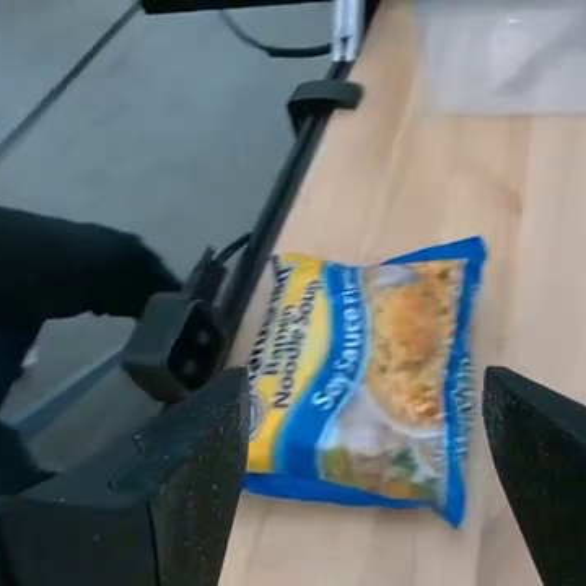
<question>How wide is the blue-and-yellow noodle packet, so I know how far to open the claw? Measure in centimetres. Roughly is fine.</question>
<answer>11 cm.</answer>
